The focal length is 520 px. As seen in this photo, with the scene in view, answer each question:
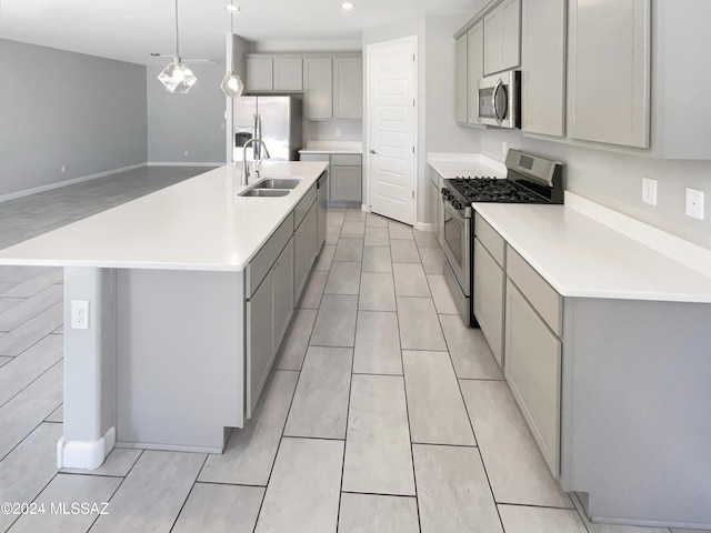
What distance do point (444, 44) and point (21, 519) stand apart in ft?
19.9

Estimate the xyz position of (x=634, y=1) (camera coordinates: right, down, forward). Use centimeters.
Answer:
(94, -89, 176)

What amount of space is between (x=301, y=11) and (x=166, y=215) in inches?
172

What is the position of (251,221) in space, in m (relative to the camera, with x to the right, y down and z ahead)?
(-0.52, -0.23, 2.64)

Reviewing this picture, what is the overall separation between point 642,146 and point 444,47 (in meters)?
4.98

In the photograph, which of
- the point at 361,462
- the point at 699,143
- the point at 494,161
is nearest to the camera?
the point at 699,143

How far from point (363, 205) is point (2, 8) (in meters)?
5.01

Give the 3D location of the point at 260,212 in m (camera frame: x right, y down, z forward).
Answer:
(-0.52, -0.30, 2.88)

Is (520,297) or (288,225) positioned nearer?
(520,297)

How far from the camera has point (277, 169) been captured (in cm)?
509

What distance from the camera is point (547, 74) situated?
9.04 feet

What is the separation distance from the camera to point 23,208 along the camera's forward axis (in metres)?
7.59

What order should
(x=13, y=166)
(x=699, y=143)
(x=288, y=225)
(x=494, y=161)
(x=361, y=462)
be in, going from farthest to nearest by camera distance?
1. (x=13, y=166)
2. (x=494, y=161)
3. (x=288, y=225)
4. (x=361, y=462)
5. (x=699, y=143)

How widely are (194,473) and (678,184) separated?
2.16 metres

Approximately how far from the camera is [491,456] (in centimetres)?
209

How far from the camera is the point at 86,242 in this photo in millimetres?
2160

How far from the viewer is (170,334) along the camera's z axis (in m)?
2.07

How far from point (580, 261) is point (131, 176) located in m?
11.3

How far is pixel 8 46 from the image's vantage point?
26.7 ft

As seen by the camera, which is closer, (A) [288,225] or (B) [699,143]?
(B) [699,143]

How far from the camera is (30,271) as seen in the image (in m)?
4.68

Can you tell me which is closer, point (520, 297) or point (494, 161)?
point (520, 297)

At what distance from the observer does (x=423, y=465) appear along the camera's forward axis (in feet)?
6.69
